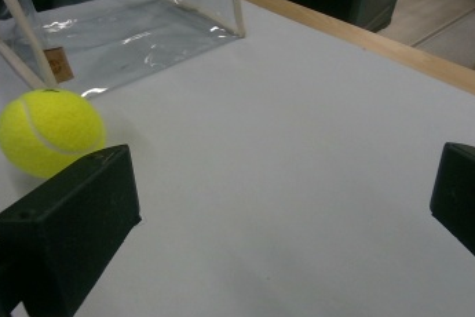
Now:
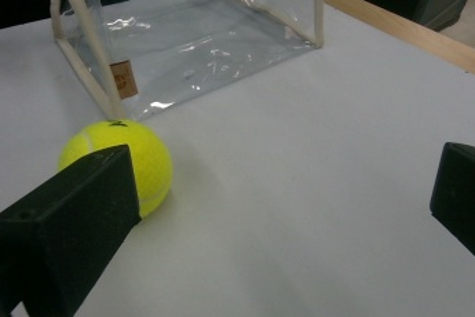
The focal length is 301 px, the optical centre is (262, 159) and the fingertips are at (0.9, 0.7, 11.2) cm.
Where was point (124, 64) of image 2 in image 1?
[57, 50]
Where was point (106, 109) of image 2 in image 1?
[42, 87]
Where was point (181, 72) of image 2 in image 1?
[116, 62]
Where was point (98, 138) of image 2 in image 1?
[33, 103]
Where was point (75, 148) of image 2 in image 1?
[11, 114]
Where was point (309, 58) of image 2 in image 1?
[233, 47]
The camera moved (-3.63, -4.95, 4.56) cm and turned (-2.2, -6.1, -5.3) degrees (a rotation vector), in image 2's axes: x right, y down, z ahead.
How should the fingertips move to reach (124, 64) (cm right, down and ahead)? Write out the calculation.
Same point in image 1: (57, 50)
Lens distortion: small
Corrected for the turn = (57, 50) rotated by (2.2, 6.1, 5.3) degrees = (109, 28)
Shift in y = 28 − 64 = -36 px
Pixels from centre = 28 − 159 = -131 px
Depth = (focal length × move down − pixels from centre × move ahead) ÷ shift = (301 × (-4.95) − (-131) × 4.56) ÷ (-36) = (-1489.95 − (-597.36)) ÷ (-36) = -892.59 ÷ (-36) = 24.8 cm
Right of the camera = (x − centre x) × depth ÷ focal length = (124 − 262) × 24.8 ÷ 301 = -11.4 cm
Down from the camera = (y − centre y) × depth ÷ focal length = (64 − 159) × 24.8 ÷ 301 = -7.8 cm
From the fingertips = (right, down, depth) − fingertips = (-11.4, -7.8, 24.8) − (0.9, 0.7, 11.2) = (-12.3, -8.5, 13.6) cm
Would closing now pinch that exact spot? no
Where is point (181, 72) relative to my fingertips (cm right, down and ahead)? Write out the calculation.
Same point in image 1: (116, 62)
Lens distortion: small
Corrected for the turn = (116, 62) rotated by (2.2, 6.1, 5.3) degrees = (162, 42)
Shift in y = 42 − 72 = -30 px
Pixels from centre = 42 − 159 = -117 px
Depth = (focal length × move down − pixels from centre × move ahead) ÷ shift = (301 × (-4.95) − (-117) × 4.56) ÷ (-30) = (-1489.95 − (-533.52)) ÷ (-30) = -956.43 ÷ (-30) = 31.9 cm
Right of the camera = (x − centre x) × depth ÷ focal length = (181 − 262) × 31.9 ÷ 301 = -8.6 cm
Down from the camera = (y − centre y) × depth ÷ focal length = (72 − 159) × 31.9 ÷ 301 = -9.2 cm
From the fingertips = (right, down, depth) − fingertips = (-8.6, -9.2, 31.9) − (0.9, 0.7, 11.2) = (-9.5, -9.9, 20.7) cm
Would closing now pinch that exact spot? no
